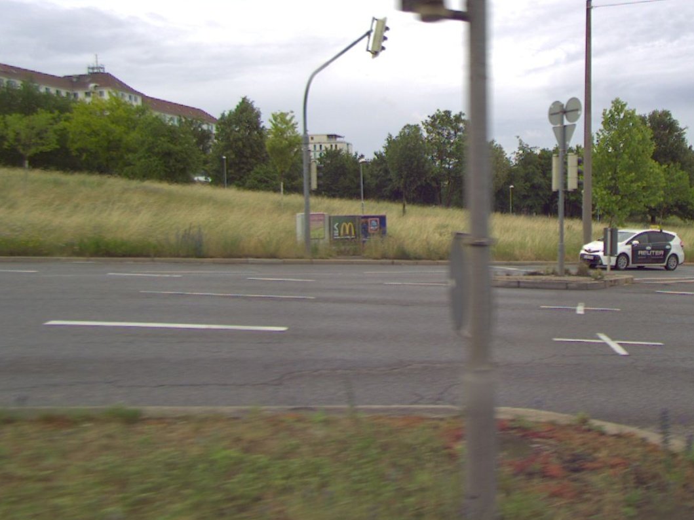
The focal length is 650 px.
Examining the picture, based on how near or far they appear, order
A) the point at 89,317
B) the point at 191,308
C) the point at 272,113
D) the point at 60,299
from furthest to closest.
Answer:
the point at 272,113
the point at 60,299
the point at 191,308
the point at 89,317

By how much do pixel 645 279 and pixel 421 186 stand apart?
58.0 meters

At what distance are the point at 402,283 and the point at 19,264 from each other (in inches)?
331

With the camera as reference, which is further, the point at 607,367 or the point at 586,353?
the point at 586,353

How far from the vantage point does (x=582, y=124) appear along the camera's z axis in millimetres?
27216

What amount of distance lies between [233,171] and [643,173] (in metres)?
54.0

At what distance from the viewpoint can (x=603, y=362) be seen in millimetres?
6679

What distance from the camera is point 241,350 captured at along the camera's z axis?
23.0 feet

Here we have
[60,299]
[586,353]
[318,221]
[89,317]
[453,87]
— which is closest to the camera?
[453,87]

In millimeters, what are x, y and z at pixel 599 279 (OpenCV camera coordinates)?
(6123, 457, 15031)

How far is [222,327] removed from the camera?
817cm

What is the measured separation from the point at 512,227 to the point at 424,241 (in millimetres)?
8079

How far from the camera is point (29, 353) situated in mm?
6681

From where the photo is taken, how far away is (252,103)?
79.1m

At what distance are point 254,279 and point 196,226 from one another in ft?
33.4

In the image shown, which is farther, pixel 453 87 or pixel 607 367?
pixel 607 367

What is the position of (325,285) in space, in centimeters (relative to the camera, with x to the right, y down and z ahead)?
(-39, 47, 1284)

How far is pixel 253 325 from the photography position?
8.19 metres

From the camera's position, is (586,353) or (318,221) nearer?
(586,353)

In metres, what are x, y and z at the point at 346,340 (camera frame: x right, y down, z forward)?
(0.01, 0.90, 7.62)

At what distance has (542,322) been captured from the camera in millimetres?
9063

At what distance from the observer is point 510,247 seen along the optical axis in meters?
25.3

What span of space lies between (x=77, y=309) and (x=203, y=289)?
2459mm
